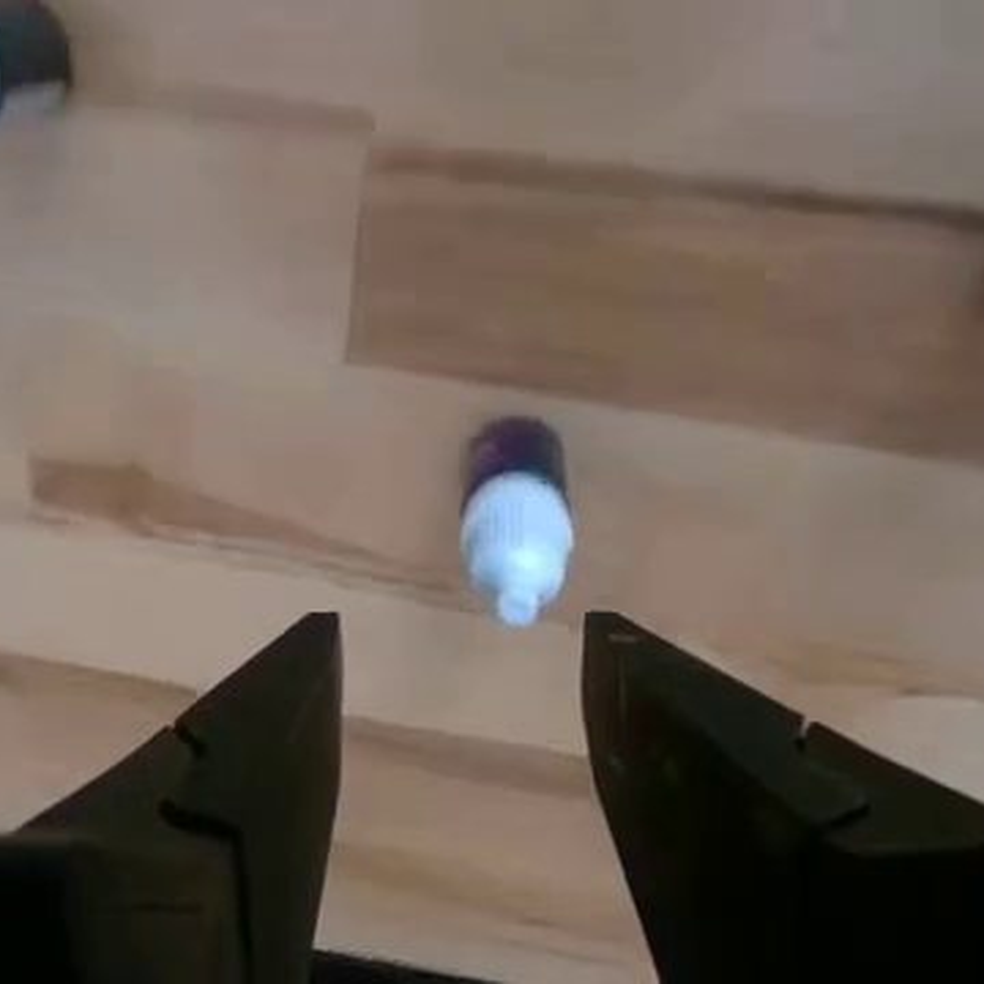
- Determine whether the gripper lies to the right or left of the small bottle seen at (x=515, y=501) in image coordinates.
A. right
B. left
- B.
- would the gripper's fingertips end up short of the small bottle after going 2 centimetres forward?
A. No
B. Yes
- B.
